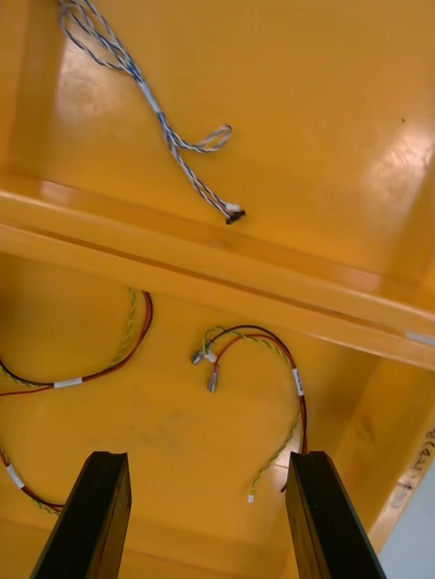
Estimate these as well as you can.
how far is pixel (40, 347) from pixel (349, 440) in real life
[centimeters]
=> 25.4 centimeters
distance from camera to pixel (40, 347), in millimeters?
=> 274 millimeters
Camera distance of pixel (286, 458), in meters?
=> 0.297 meters
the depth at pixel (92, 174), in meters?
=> 0.239 meters
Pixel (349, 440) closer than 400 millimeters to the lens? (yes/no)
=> yes
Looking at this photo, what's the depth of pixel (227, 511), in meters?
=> 0.313 meters
